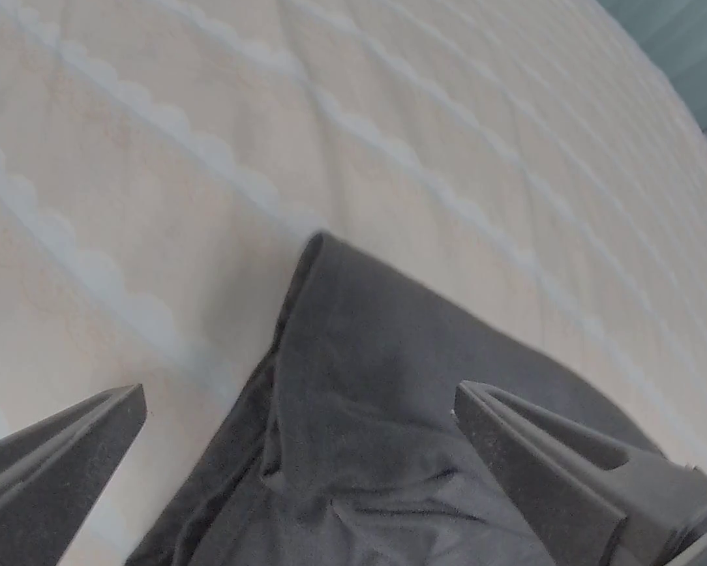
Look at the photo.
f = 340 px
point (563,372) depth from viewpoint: 20 cm
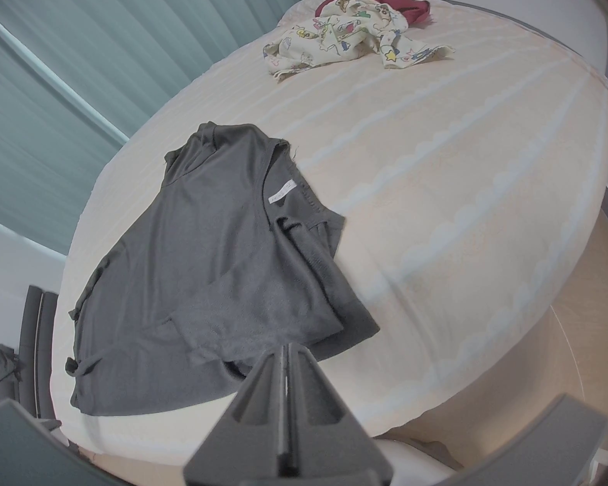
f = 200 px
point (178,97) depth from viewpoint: 75 cm
